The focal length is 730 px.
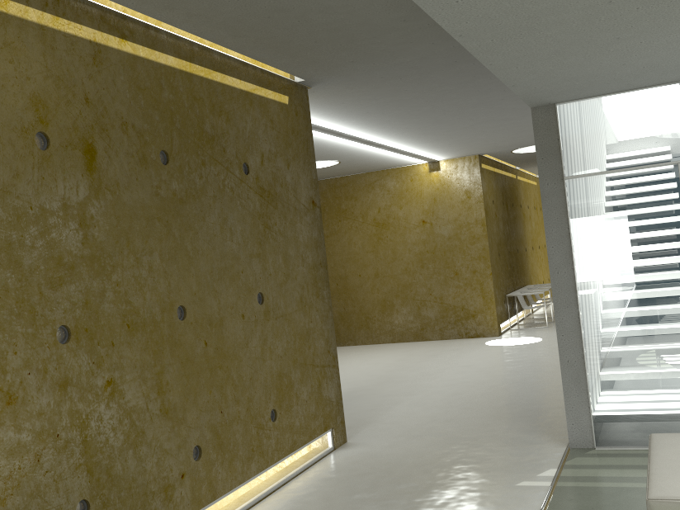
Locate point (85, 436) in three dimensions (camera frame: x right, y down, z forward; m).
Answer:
(-1.33, 0.95, 3.85)

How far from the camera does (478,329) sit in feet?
43.4

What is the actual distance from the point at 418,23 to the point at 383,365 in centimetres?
689

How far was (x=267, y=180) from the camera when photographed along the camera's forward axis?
5.91 m

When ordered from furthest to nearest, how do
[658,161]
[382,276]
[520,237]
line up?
[520,237] > [382,276] > [658,161]

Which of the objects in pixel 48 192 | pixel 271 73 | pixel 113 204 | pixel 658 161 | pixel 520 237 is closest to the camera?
pixel 48 192

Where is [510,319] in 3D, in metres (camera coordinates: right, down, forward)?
(3.36, 1.28, 14.33)

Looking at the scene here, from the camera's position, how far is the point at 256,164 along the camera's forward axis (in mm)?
5771

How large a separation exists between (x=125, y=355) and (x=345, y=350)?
9657 mm

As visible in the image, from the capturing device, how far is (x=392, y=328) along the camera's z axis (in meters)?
13.9

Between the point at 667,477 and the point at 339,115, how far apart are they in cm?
592

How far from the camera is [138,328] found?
431cm

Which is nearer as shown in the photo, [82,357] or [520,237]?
[82,357]

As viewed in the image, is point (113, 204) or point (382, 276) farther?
point (382, 276)

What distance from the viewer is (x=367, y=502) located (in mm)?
5027

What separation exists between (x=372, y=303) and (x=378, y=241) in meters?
1.19

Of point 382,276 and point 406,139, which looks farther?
point 382,276

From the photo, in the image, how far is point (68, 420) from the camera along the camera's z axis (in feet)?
12.3

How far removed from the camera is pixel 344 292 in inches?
561

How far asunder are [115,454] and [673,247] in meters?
4.09

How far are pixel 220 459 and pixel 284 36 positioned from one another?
297 cm

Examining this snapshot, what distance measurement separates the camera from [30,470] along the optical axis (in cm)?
351

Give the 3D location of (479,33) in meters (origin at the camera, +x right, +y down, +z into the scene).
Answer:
(0.68, -1.09, 3.57)
